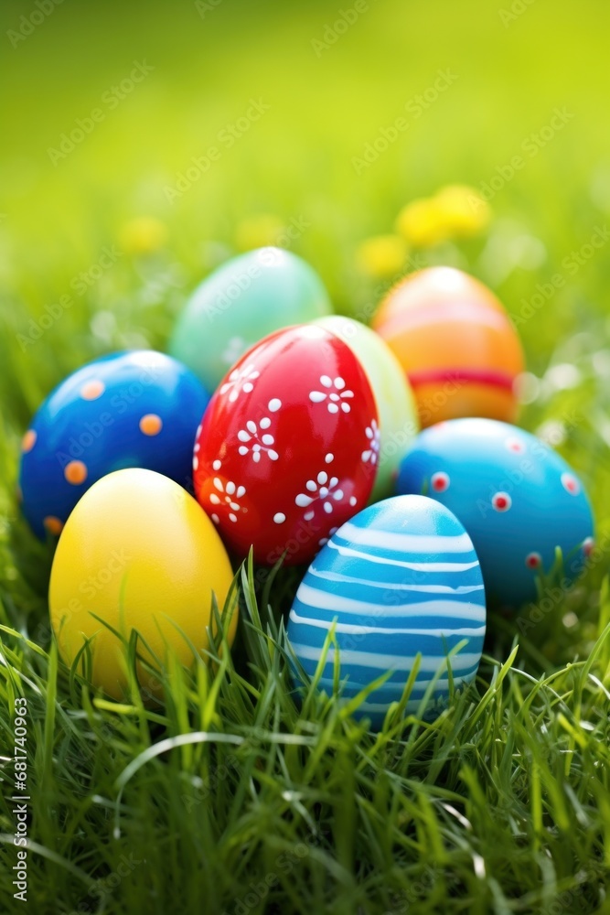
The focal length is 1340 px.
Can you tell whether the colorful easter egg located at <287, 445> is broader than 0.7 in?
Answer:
yes
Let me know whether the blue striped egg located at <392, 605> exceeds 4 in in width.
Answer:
no
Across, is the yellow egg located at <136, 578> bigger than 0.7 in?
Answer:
yes
